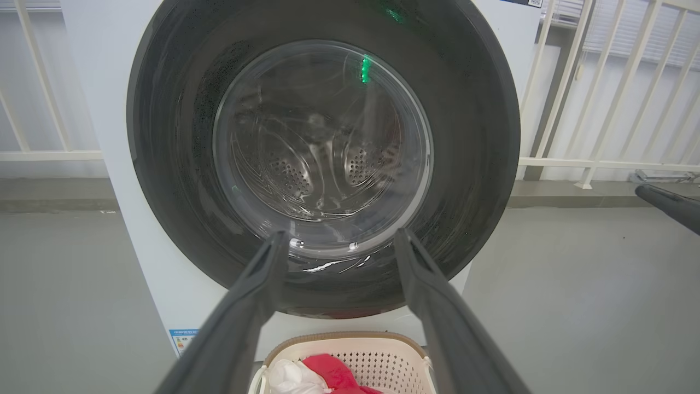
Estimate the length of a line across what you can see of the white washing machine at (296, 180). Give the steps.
Real size ≈ 55.8 cm
Edges: (111, 180), (513, 180)
Apparent size = 513 - 111 = 402 px
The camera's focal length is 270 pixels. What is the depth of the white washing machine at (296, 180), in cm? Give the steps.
Depth = focal length · real size / apparent size = 270 · 55.8 / 402 = 37.5 cm
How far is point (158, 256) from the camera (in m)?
0.437
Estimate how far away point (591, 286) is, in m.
0.898
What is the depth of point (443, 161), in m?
0.395
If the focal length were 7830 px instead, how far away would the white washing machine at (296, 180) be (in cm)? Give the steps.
Depth = focal length · real size / apparent size = 7830 · 55.8 / 402 = 1086.9 cm
